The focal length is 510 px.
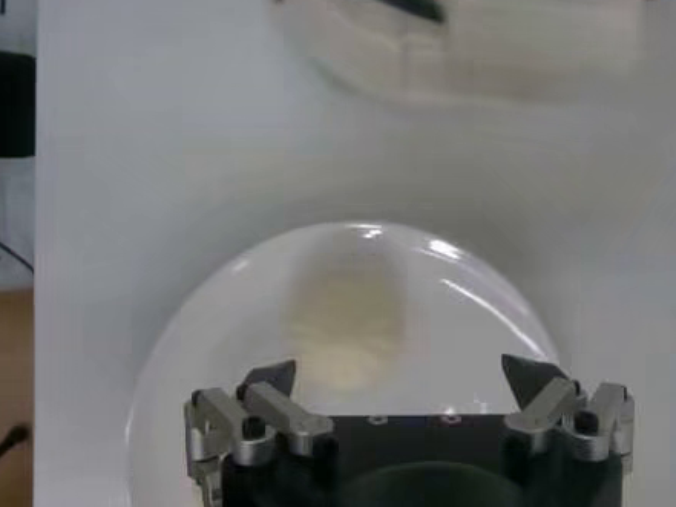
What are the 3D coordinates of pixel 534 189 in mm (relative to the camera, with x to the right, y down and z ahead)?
(156, -51, 389)

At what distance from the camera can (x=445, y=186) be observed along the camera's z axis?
1.265 ft

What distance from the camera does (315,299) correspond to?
368mm

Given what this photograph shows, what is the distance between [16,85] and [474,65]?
0.776 meters

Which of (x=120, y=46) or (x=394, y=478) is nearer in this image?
(x=394, y=478)

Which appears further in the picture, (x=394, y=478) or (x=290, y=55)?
(x=290, y=55)

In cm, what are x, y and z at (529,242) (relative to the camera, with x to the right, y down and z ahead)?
(15.1, -0.8, 38.6)

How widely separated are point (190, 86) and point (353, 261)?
17.7 cm

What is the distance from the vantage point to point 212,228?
0.377m

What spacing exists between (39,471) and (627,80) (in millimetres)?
536

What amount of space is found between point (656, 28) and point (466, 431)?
415 mm

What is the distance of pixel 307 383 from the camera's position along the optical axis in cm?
37.0

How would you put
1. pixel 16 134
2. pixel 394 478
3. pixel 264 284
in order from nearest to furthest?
pixel 394 478 < pixel 264 284 < pixel 16 134

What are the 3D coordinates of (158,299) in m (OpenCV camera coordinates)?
(-0.128, 0.033, 0.373)

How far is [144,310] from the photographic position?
1.221 ft

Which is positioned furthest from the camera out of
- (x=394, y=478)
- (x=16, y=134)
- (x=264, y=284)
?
(x=16, y=134)

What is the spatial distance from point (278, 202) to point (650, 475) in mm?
366

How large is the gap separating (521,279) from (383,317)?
0.114 meters

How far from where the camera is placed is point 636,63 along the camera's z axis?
1.305 feet

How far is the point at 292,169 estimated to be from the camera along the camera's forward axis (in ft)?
1.252

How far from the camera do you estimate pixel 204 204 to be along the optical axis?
1.239ft

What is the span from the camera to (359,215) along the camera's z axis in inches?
15.04

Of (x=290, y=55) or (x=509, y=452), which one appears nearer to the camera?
(x=509, y=452)
